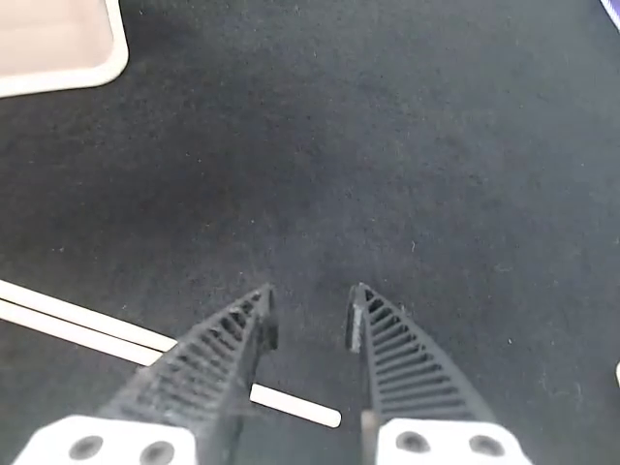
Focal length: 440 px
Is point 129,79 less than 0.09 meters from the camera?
No
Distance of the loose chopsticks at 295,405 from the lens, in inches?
Roughly 6.6 inches
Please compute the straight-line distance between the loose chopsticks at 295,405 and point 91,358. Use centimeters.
Roughly 7.8 centimeters
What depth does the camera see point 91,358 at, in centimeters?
Roughly 16.3 centimeters
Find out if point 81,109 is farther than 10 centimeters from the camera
Yes
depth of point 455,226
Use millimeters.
Roughly 201 millimeters
